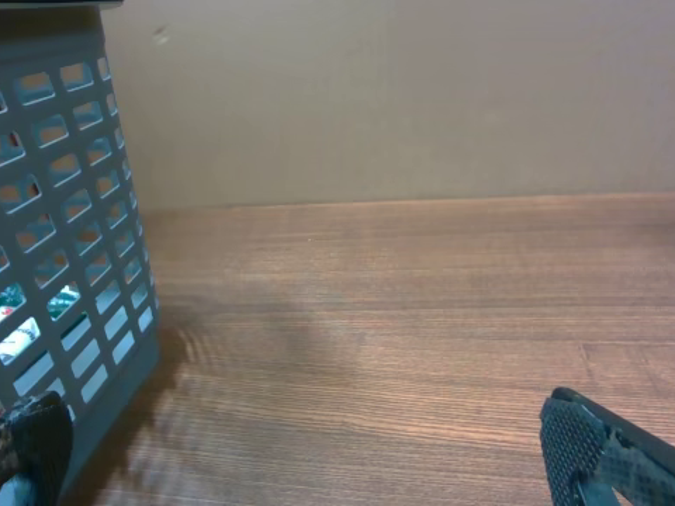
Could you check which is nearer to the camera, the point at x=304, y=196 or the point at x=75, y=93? The point at x=75, y=93
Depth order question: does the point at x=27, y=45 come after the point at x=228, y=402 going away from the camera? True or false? False
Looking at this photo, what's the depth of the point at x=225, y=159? 0.654 metres
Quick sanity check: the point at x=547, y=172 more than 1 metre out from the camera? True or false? False
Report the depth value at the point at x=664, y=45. 0.491 metres
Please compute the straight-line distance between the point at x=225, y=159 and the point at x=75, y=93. 0.403 metres
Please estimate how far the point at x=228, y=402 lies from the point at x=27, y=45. 0.260 metres
